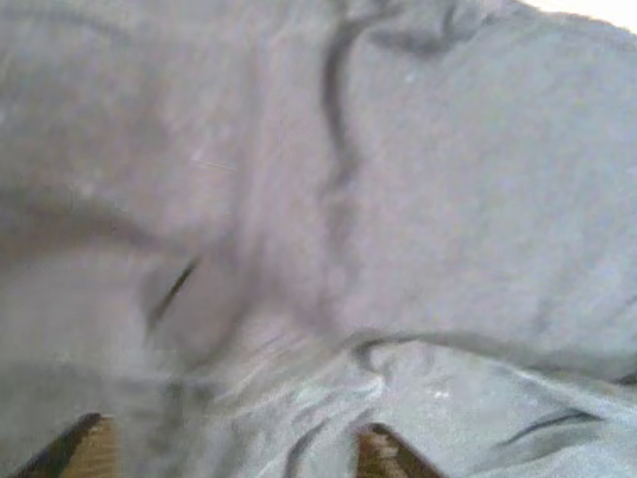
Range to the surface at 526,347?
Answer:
0.253 metres.
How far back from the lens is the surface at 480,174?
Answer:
0.244 metres.
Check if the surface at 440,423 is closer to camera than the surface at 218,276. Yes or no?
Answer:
No.
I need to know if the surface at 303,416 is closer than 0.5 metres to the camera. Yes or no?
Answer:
Yes.
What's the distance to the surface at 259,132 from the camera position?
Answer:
0.206 metres.
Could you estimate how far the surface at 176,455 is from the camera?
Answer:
0.193 metres.
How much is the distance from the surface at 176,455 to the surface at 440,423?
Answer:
0.110 metres.
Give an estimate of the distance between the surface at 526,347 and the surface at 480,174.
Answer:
0.078 metres.
